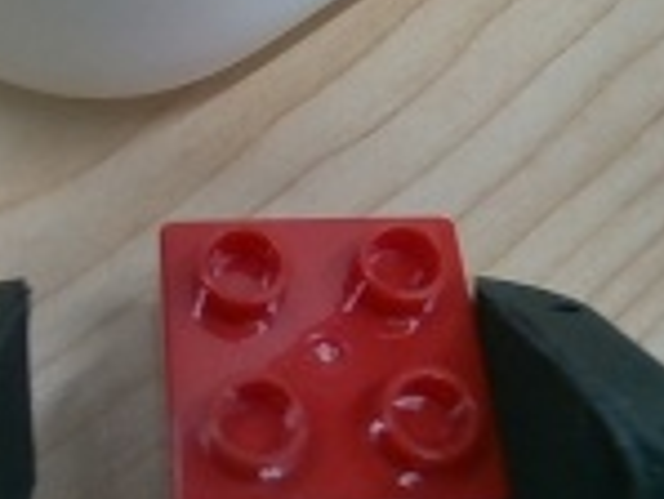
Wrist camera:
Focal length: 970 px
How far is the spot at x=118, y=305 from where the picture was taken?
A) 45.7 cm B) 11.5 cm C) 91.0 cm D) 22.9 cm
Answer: B
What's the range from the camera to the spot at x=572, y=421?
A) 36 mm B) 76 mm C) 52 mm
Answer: B
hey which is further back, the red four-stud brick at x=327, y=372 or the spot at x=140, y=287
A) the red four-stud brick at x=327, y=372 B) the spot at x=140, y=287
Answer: B
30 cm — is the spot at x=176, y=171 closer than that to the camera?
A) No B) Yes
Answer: B
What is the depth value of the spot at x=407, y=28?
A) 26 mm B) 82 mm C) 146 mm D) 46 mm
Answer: C
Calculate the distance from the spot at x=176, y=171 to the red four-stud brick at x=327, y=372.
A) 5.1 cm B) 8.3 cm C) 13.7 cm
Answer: A
